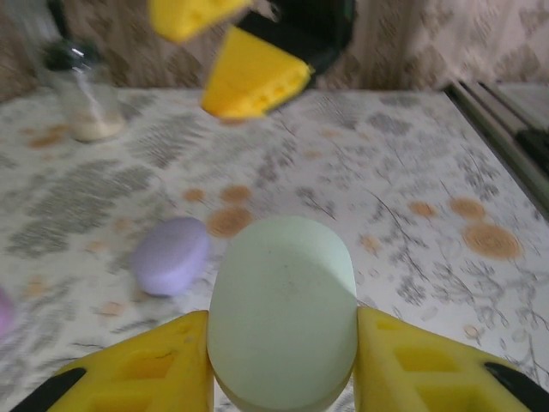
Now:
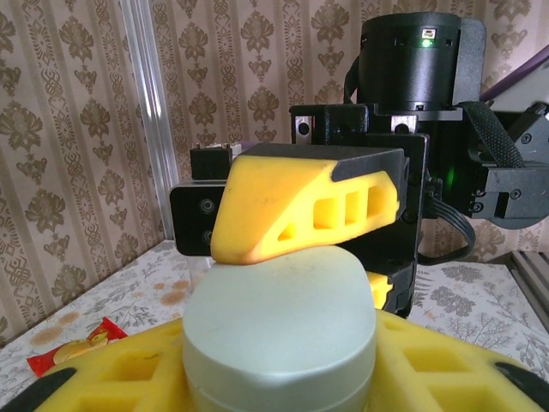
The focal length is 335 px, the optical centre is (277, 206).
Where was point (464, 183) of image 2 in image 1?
out of view
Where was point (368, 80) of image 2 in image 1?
moved
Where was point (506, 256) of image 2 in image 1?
[446, 88]
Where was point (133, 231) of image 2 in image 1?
out of view
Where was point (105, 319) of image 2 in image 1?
out of view
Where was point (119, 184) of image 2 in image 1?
out of view
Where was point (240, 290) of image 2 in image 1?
moved
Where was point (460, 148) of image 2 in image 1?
out of view
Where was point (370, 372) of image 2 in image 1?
moved
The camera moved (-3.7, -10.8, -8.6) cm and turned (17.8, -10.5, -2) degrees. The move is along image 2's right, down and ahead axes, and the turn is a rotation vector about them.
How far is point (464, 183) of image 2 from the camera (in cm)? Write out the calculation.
Match in image 1: out of view, so can't triangulate
Estimated depth ≈ 21.1 cm
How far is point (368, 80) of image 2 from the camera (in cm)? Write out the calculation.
Match in image 1: it moved, so can't triangulate
Estimated depth ≈ 20.2 cm
